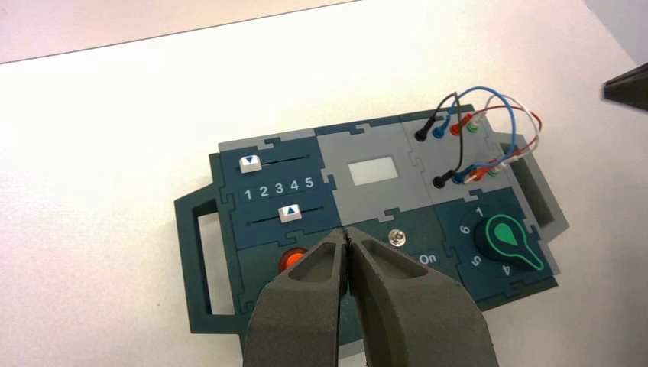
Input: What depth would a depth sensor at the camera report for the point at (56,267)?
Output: 0.344 metres
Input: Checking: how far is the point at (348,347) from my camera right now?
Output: 0.280 metres
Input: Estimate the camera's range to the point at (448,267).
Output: 0.317 metres
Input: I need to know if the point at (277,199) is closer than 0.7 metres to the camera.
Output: yes
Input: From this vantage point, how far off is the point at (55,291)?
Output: 0.336 metres
